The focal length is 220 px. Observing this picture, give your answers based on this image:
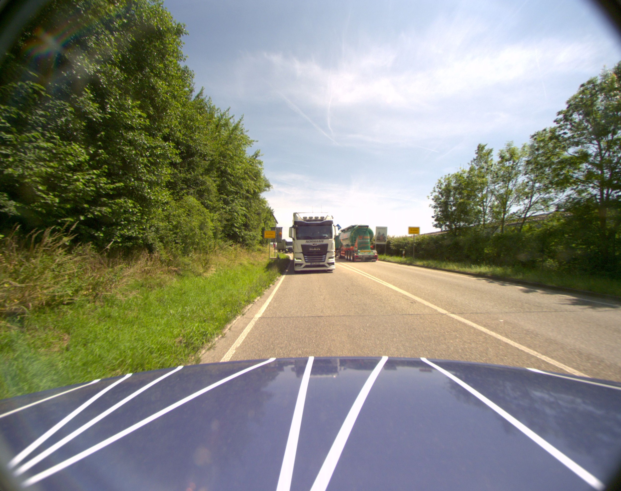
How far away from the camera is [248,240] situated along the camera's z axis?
64.4 feet

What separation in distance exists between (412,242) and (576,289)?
1668 cm

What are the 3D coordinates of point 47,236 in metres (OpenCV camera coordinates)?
(-5.29, -0.24, 4.36)

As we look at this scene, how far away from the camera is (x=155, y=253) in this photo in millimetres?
7168

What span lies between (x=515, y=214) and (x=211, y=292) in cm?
1815

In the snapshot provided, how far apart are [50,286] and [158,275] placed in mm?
3512

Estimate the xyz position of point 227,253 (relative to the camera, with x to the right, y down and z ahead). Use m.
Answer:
(-5.80, 0.41, 15.07)

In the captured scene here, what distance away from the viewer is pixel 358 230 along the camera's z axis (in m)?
20.7

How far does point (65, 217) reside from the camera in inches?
190

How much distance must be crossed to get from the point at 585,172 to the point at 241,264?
19.3m

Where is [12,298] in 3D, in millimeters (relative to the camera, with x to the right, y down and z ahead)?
(-4745, 807, 3462)

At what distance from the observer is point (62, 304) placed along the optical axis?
3904 mm

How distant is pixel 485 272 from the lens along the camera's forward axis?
36.9 ft

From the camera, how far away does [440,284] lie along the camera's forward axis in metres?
9.26

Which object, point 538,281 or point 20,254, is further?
point 538,281

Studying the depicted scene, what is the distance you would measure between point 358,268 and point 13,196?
16.5m

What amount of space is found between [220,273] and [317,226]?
6.45 meters

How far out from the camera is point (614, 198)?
28.7 feet

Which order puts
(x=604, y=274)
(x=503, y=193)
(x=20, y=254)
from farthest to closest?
1. (x=503, y=193)
2. (x=604, y=274)
3. (x=20, y=254)

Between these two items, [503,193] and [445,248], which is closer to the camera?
[503,193]

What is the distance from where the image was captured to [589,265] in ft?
30.3

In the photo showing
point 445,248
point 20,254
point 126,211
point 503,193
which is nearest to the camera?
point 20,254

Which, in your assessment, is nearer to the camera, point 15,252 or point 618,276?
point 15,252
